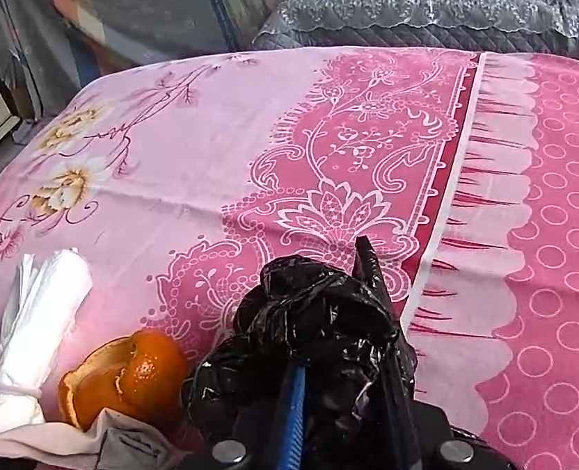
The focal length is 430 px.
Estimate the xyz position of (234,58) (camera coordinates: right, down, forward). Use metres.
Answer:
(-0.065, -0.195, 0.444)

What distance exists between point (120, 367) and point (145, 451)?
4.1 centimetres

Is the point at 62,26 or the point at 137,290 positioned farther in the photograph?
the point at 62,26

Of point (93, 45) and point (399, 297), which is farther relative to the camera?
point (93, 45)

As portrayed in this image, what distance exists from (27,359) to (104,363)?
0.133ft

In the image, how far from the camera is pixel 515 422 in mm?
133

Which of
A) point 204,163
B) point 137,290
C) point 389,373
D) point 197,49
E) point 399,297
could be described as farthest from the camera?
point 197,49

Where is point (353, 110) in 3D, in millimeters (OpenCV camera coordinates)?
(46, -93, 308)

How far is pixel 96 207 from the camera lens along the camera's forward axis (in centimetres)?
31.2

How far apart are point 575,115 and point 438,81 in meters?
0.111

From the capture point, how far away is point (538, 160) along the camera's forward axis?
0.734ft

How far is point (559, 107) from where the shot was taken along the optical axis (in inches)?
10.02

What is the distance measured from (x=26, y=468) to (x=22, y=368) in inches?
1.86

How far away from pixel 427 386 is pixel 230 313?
0.332 feet

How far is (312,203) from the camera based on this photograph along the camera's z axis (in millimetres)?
251

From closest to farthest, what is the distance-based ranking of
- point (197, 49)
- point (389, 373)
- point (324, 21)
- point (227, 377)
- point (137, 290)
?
1. point (389, 373)
2. point (227, 377)
3. point (137, 290)
4. point (324, 21)
5. point (197, 49)

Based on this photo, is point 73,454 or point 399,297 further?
point 399,297

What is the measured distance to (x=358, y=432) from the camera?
0.099m

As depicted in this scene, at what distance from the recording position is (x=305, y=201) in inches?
9.97

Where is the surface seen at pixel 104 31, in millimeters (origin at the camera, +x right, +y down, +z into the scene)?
(-947, -1016, 1828)

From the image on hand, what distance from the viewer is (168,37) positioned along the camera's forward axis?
1770mm

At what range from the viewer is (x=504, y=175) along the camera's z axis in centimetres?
22.3

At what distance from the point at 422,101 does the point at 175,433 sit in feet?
0.886
